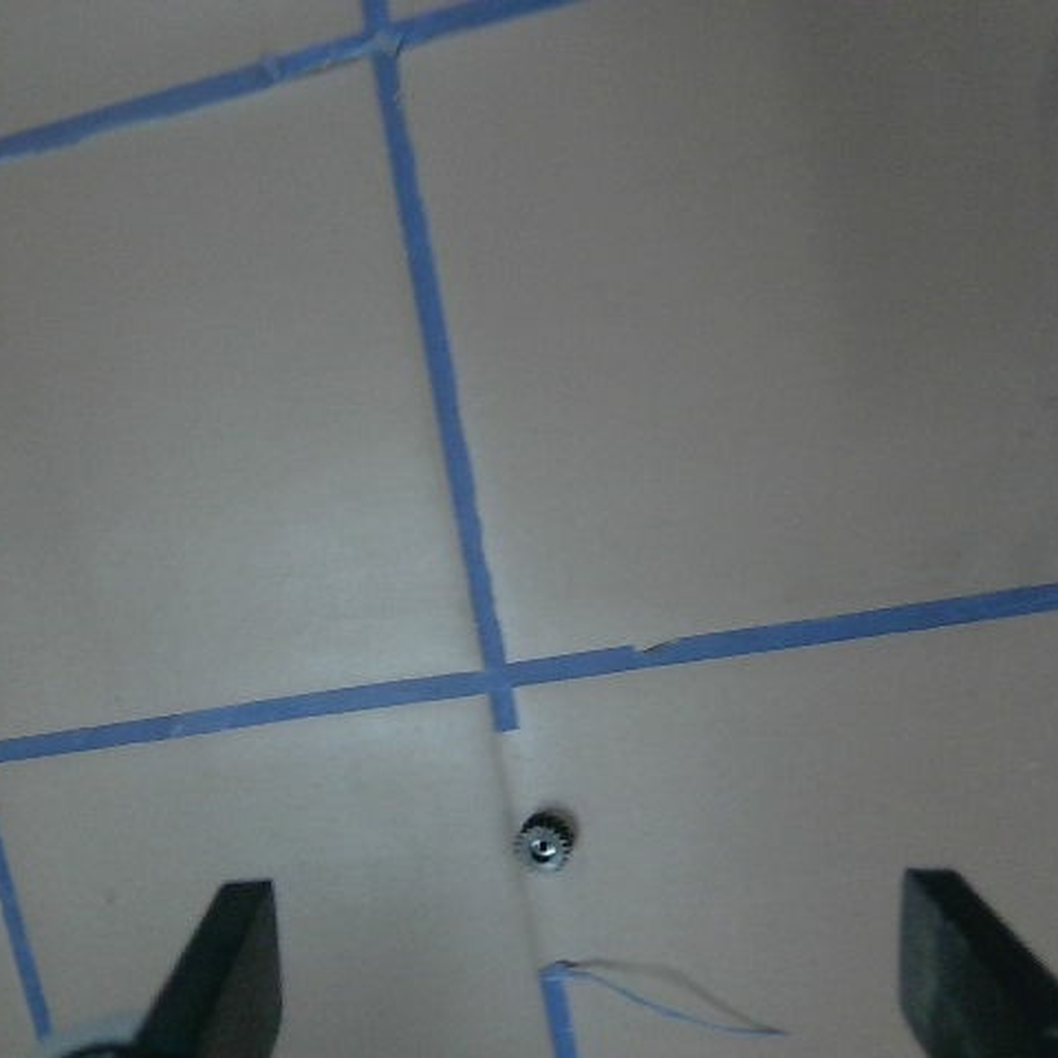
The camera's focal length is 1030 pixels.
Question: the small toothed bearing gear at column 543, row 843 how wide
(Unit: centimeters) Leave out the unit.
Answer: 2.3

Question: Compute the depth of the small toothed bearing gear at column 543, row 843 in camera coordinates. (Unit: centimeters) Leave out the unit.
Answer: 40.7

